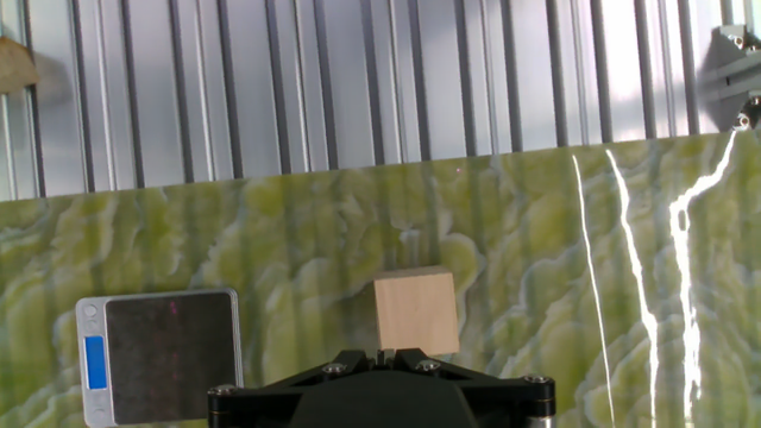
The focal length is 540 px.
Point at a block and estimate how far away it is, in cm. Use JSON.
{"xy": [415, 312], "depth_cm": 40.2}
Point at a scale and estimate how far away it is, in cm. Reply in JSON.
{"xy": [157, 354], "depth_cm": 43.3}
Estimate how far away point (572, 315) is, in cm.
46.9
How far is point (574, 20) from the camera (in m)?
0.47
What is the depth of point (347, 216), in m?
0.46
